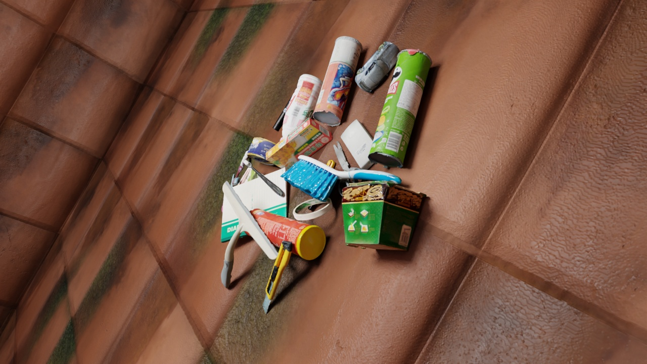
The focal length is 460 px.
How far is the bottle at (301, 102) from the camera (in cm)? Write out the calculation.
Opposite edges: (308, 74), (281, 140)
True size across the line of sight ≈ 18.6 cm
Size in the image = √((308 - 281)² + (140 - 74)²) = 71 px
Distance from the camera = focal length · true size / size in the image = 460 · 18.6 / 71 = 120.5 cm
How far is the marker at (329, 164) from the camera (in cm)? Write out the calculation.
Opposite edges: (333, 160), (311, 210)
True size across the line of sight ≈ 12.4 cm
Size in the image = √((333 - 311)² + (210 - 160)²) = 55 px
Distance from the camera = focal length · true size / size in the image = 460 · 12.4 / 55 = 103.7 cm
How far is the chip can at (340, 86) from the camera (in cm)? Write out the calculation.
Opposite edges: (351, 36), (324, 124)
True size across the line of sight ≈ 22.1 cm
Size in the image = √((351 - 324)² + (124 - 36)²) = 92 px
Distance from the camera = focal length · true size / size in the image = 460 · 22.1 / 92 = 110.5 cm
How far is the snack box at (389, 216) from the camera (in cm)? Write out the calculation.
Opposite edges: (341, 198), (425, 198)
True size across the line of sight ≈ 14.7 cm
Size in the image = 425 - 341 = 84 px
Distance from the camera = focal length · true size / size in the image = 460 · 14.7 / 84 = 80.5 cm
